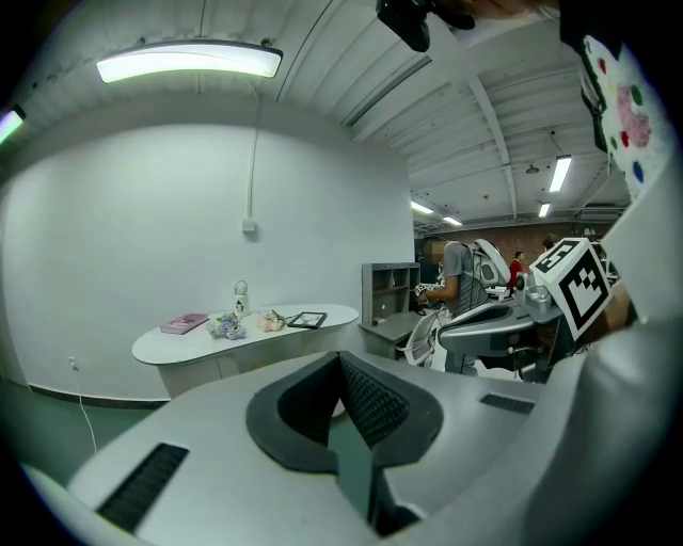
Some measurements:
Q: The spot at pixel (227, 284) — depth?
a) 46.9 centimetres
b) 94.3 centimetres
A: b
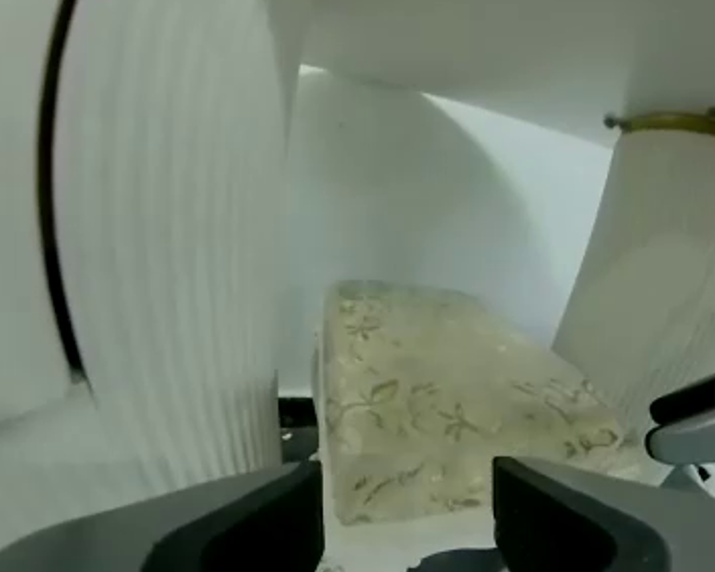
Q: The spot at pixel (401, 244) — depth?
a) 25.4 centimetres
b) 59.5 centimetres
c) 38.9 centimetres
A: b
